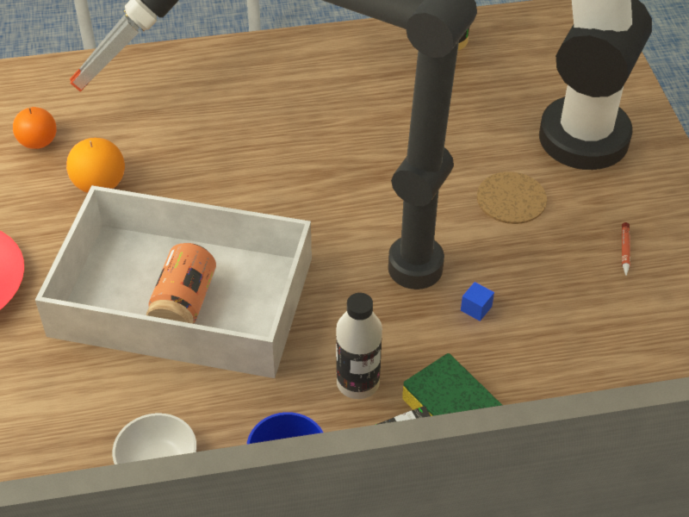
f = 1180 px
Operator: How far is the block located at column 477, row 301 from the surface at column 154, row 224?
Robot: around 1.5ft
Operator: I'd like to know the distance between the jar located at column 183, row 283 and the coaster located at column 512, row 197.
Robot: around 1.6ft
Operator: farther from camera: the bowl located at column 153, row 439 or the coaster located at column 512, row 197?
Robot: the coaster
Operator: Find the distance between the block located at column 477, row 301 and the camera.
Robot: around 5.0ft
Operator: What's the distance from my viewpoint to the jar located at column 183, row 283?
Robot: around 4.9ft
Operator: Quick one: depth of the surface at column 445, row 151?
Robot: around 4.7ft
